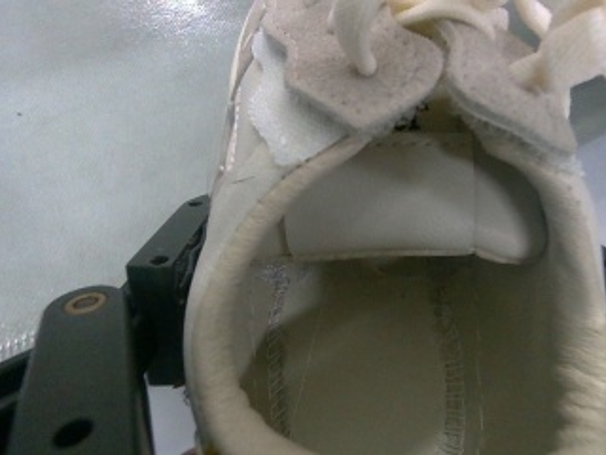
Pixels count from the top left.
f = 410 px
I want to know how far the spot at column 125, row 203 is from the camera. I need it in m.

0.147 meters

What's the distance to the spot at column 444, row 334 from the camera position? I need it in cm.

9.6 centimeters

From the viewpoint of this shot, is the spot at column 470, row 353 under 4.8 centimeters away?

no

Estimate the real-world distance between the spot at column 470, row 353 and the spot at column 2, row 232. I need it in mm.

149 millimeters

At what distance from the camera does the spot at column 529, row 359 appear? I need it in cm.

6.8 centimeters

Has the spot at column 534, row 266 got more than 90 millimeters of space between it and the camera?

no

